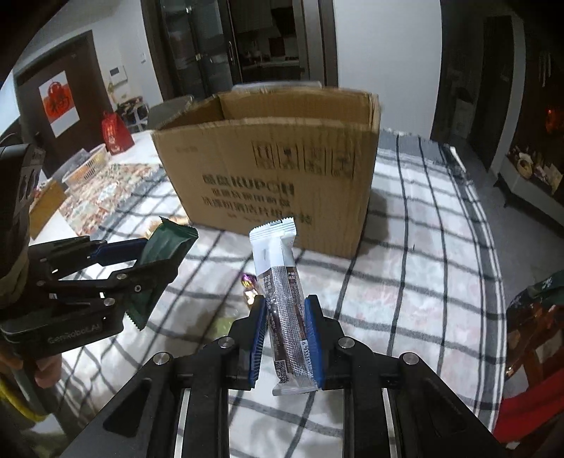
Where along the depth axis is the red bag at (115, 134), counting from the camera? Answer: The depth of the red bag at (115, 134) is 0.619m.
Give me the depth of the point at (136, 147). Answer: Along the camera's viewing axis, the point at (136, 147) is 0.671m out.
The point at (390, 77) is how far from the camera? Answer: As far as I can tell, the point at (390, 77) is 0.840m from the camera.
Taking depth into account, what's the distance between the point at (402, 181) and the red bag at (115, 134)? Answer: The point at (402, 181) and the red bag at (115, 134) are 1.028m apart.
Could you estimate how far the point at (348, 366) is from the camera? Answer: From the lens, the point at (348, 366) is about 0.068m away.
